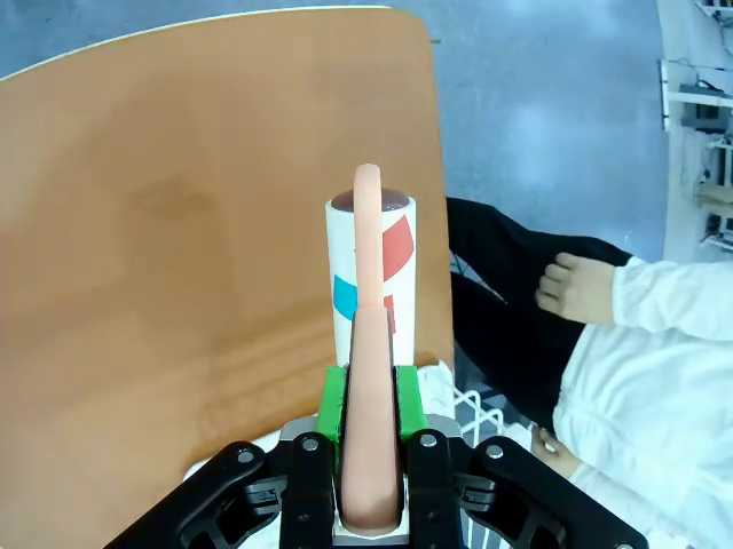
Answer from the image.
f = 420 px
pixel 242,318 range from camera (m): 0.334
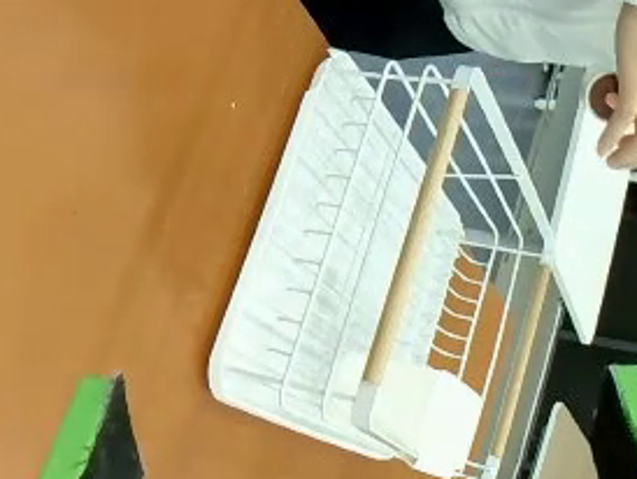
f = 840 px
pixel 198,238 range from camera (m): 0.605
